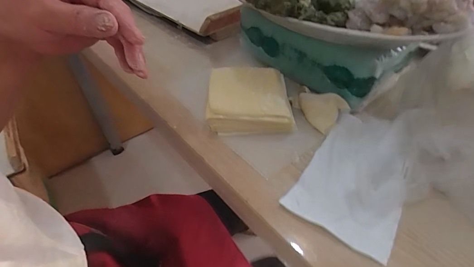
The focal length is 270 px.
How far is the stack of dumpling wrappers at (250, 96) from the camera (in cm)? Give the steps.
Opposite edges: (205, 108), (291, 108)
Actual span ≈ 10.8 cm
Span in pixels = 291 - 205 = 86 px
Depth = focal length · actual span / span in pixels = 270 · 10.8 / 86 = 33.9 cm
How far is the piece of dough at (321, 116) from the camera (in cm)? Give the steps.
Opposite edges: (299, 94), (332, 127)
Actual span ≈ 5.7 cm
Span in pixels = √((332 - 299)² + (127 - 94)²) = 47 px
Depth = focal length · actual span / span in pixels = 270 · 5.7 / 47 = 32.7 cm
